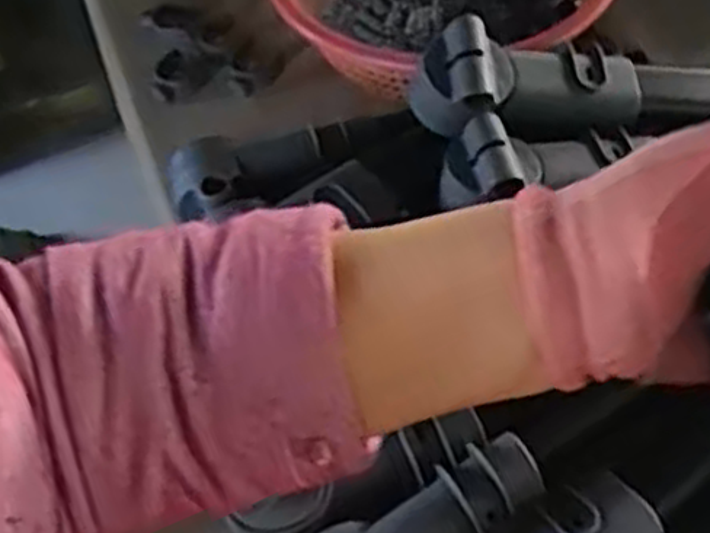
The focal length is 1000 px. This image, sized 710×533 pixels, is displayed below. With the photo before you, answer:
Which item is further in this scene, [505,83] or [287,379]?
[505,83]

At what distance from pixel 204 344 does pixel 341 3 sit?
25.53 inches

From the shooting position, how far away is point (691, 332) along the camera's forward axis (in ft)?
1.005

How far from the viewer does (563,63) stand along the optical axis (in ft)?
2.328

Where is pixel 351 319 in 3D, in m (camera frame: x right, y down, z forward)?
(-0.001, 0.016, 0.320)

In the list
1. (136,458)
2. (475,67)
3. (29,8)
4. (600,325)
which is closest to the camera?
(600,325)

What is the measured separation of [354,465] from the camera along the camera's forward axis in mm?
336

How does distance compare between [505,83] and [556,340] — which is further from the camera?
[505,83]

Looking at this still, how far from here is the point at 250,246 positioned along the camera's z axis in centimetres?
33.2

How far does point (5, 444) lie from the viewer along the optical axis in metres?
0.313

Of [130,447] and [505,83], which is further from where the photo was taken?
[505,83]

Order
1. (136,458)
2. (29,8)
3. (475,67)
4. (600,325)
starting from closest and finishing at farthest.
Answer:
(600,325) < (136,458) < (475,67) < (29,8)

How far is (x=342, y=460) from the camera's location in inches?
13.00

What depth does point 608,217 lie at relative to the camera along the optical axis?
0.294 metres

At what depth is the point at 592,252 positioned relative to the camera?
295mm

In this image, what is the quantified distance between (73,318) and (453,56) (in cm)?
40.8

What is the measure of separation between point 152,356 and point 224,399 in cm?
2.6

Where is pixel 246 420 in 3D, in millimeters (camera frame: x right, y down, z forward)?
(-33, 48, 324)

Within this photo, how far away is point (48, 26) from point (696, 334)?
1.676 meters

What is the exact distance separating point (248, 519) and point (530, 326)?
344mm

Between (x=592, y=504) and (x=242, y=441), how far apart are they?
34.1 centimetres

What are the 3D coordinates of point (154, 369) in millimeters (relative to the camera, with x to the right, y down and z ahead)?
(-61, 31, 324)

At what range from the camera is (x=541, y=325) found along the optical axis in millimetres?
308
